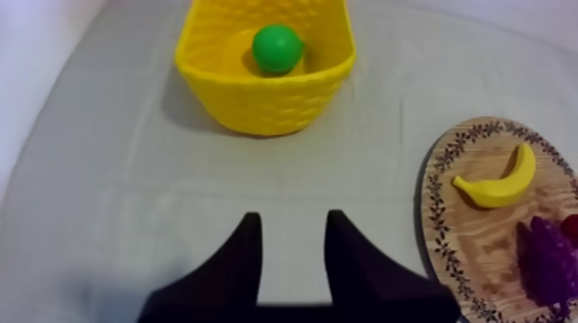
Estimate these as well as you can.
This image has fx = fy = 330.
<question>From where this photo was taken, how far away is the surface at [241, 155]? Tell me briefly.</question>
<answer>It's 40.8cm away.</answer>
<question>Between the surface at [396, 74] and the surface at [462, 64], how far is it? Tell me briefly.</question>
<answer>Close to 14.3cm.</answer>
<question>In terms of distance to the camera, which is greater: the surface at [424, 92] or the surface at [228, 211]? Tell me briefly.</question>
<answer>The surface at [424, 92].</answer>
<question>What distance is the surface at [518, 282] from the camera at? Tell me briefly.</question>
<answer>About 32.3cm.</answer>
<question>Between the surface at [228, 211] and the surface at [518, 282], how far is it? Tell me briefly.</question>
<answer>37.1cm or so.</answer>
